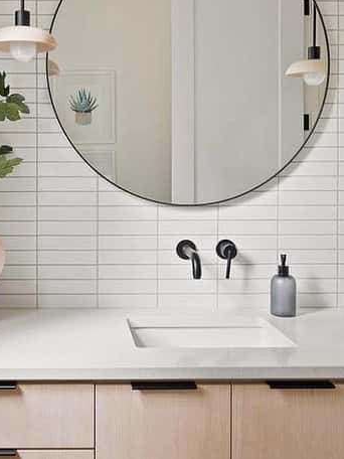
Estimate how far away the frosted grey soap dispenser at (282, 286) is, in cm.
251.0
